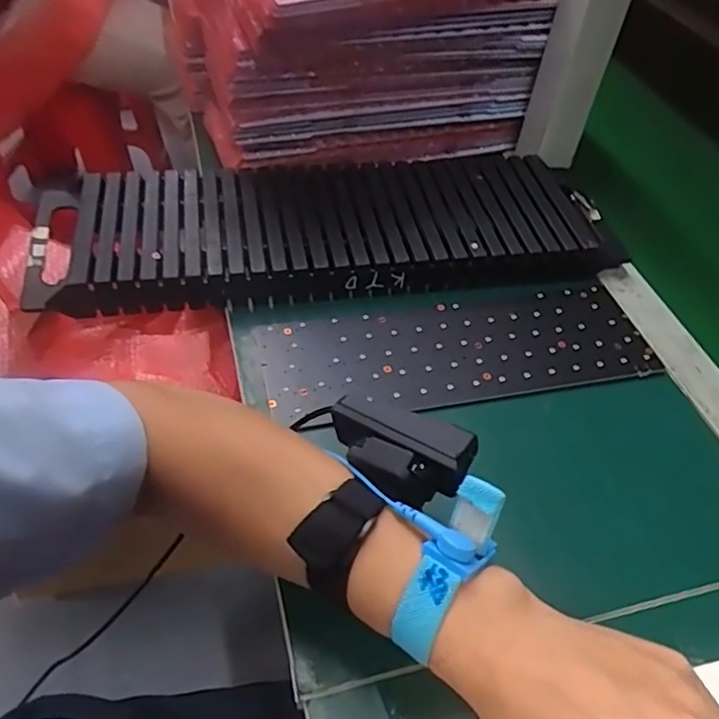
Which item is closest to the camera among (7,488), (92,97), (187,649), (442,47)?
(7,488)

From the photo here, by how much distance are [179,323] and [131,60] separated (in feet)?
1.773

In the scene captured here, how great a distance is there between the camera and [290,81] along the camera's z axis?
1.745 feet

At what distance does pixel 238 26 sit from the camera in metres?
0.494

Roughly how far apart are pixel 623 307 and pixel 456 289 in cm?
13.2

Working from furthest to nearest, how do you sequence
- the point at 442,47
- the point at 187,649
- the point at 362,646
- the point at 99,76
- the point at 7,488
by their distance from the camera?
the point at 99,76
the point at 187,649
the point at 442,47
the point at 362,646
the point at 7,488

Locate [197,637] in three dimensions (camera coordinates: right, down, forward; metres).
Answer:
(-0.273, 0.468, 1.060)

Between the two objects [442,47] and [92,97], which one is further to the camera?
[92,97]

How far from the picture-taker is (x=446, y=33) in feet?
1.708

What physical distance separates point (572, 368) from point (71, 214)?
1.361ft

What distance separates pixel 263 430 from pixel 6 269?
88.9 centimetres

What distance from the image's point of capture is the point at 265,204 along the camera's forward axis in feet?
1.646

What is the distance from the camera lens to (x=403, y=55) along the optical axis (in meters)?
0.529

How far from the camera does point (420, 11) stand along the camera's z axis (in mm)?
491

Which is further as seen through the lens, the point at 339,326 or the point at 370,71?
the point at 370,71

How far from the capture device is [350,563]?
27.4 centimetres

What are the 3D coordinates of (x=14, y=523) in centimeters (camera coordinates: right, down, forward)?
(-13.7, 6.5, 25.1)

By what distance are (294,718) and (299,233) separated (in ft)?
1.234

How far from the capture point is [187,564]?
94.6cm

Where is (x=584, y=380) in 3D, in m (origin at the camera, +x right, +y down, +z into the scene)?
(0.159, 0.015, 0.443)

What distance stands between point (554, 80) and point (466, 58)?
0.257ft

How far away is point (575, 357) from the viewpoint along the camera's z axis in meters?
0.456

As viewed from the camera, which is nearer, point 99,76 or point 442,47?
point 442,47
